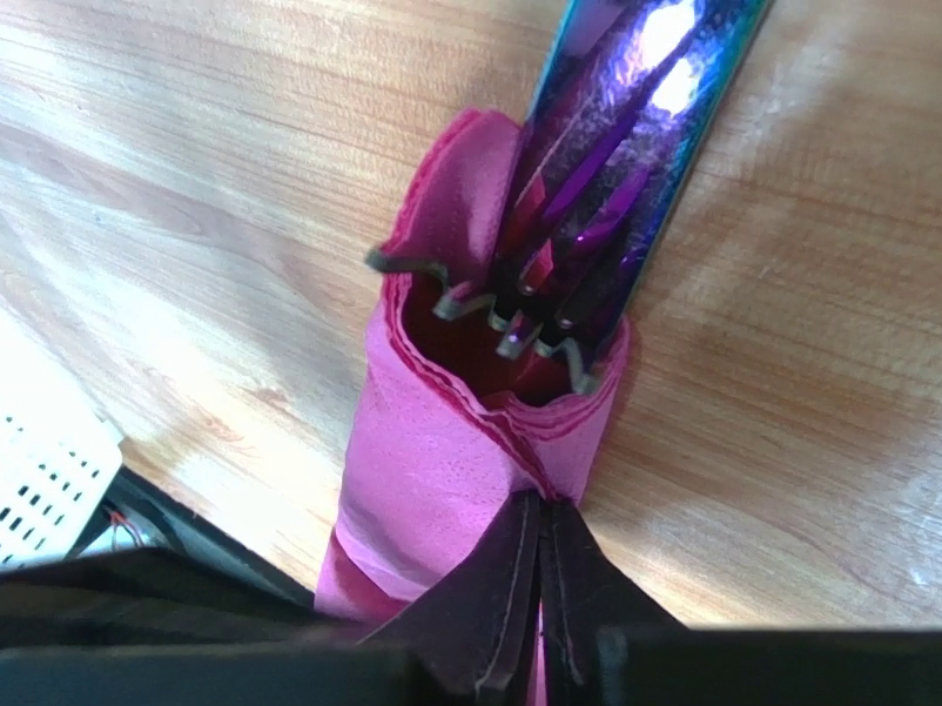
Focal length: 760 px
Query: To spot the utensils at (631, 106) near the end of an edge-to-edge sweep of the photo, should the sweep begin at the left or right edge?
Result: left
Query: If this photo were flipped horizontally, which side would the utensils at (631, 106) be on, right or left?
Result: left
